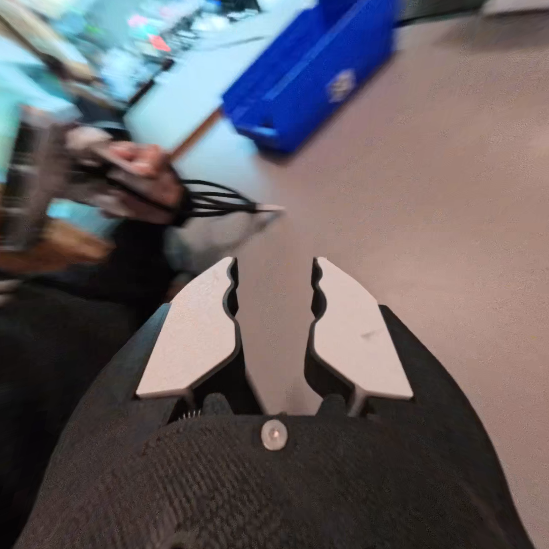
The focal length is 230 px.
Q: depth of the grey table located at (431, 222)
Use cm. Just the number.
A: 24.3
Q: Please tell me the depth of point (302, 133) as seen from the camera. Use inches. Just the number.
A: 16.2
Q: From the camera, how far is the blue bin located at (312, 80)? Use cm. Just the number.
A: 36.1
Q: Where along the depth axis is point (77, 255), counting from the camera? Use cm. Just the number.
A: 72.5
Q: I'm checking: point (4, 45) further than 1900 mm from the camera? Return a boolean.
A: true
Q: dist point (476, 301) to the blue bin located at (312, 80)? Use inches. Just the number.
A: 15.1
